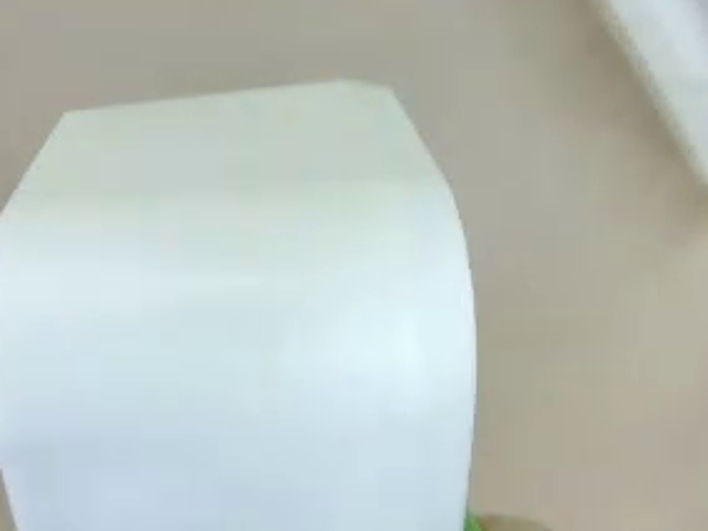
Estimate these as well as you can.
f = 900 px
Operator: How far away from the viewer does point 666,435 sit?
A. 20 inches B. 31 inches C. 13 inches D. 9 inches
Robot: C. 13 inches
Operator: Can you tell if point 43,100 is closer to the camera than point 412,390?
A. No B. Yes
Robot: A. No
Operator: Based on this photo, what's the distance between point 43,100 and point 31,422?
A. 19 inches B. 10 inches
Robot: B. 10 inches
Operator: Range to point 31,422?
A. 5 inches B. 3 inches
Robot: B. 3 inches
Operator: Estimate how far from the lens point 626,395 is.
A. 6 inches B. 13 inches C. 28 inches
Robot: B. 13 inches
